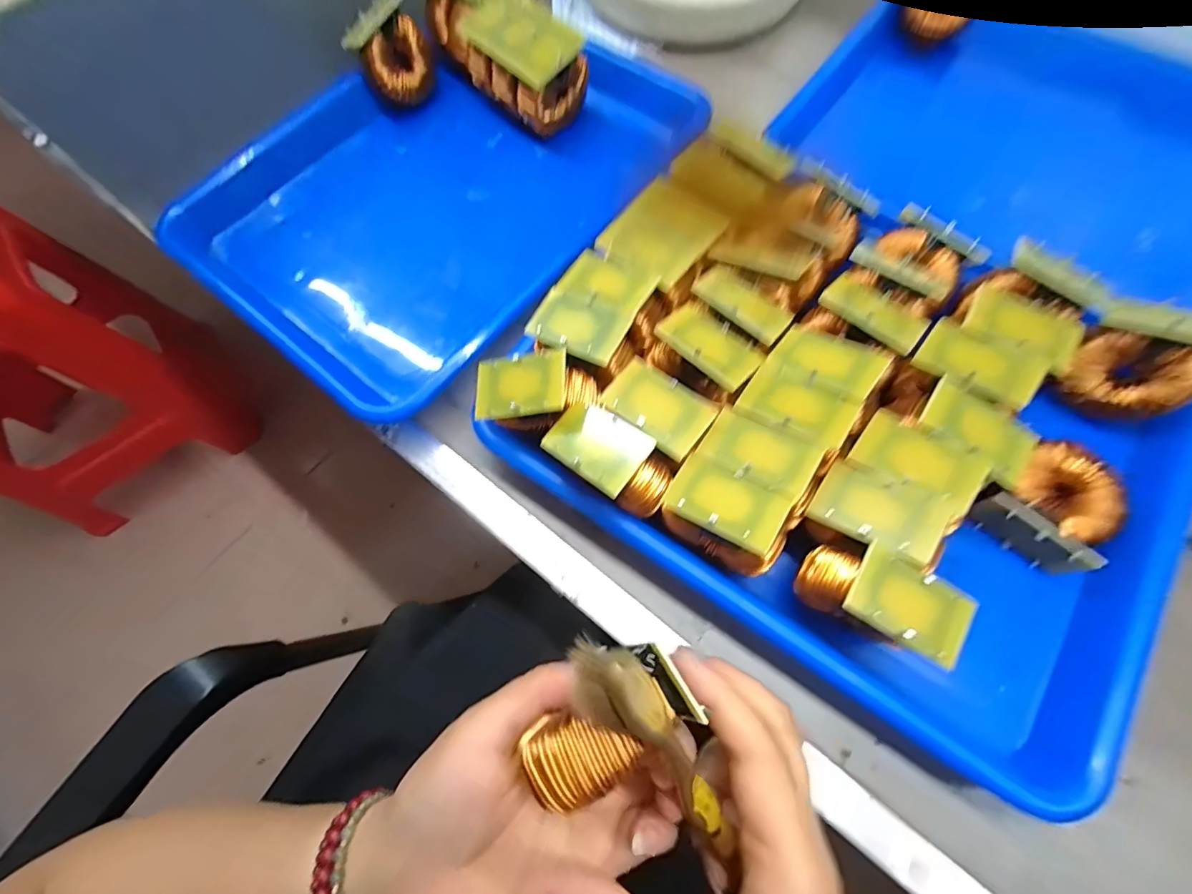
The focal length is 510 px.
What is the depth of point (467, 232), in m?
0.337
